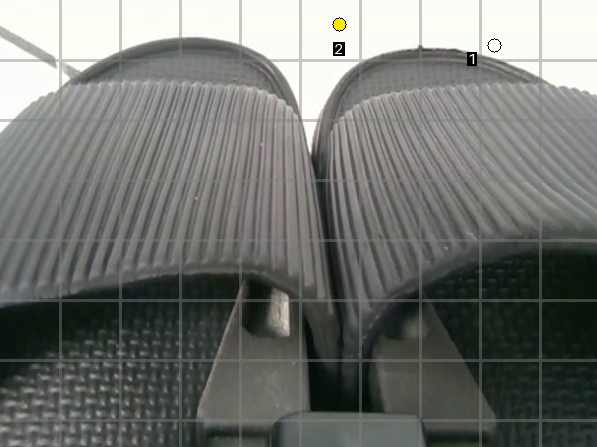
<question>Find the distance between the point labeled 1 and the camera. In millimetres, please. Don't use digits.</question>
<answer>three hundred seventy-one millimetres</answer>
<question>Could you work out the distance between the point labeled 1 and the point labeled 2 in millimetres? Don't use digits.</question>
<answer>one hundred thirty-four millimetres</answer>
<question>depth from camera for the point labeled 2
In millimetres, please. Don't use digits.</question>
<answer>three hundred seventy-eight millimetres</answer>
